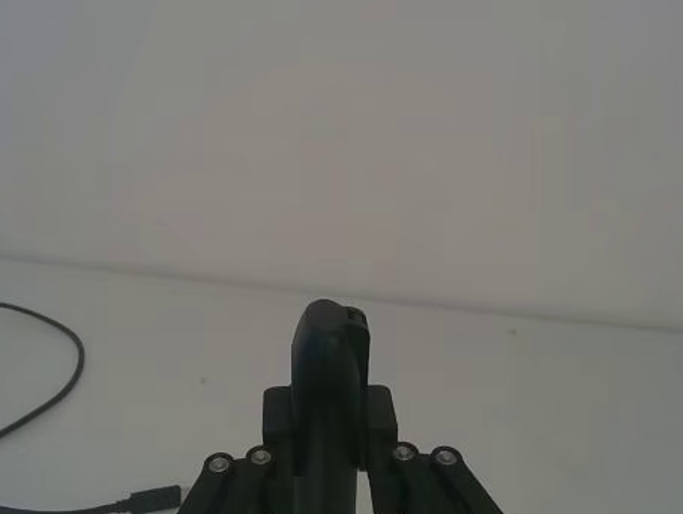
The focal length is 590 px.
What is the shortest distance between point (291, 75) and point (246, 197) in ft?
0.379

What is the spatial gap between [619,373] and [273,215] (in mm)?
313

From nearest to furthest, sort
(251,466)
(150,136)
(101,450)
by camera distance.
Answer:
(251,466) → (101,450) → (150,136)

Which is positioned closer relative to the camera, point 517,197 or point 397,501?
point 397,501

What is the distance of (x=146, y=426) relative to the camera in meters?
0.364

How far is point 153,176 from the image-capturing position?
530mm

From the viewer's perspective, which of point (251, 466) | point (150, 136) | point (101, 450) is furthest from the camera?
point (150, 136)

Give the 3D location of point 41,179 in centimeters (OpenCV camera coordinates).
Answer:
(-28.3, -7.3, 53.9)

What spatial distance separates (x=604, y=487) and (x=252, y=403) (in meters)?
0.223

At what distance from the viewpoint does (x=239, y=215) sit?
21.32 inches

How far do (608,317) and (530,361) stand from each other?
130 millimetres

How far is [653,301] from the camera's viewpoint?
54.1 cm

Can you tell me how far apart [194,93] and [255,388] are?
253 millimetres

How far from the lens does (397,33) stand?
46.0 centimetres

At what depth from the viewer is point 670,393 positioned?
449 millimetres

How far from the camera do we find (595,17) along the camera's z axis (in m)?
0.447

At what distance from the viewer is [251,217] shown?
54.1 cm

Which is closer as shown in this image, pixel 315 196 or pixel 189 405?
pixel 189 405

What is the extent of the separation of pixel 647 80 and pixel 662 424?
10.03 inches

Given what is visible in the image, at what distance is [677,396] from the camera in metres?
0.448

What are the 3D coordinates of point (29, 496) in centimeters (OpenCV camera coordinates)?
(-17.5, 13.4, 31.2)

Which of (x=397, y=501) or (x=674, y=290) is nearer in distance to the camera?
(x=397, y=501)

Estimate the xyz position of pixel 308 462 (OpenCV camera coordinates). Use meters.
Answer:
(-0.009, 0.054, 0.152)
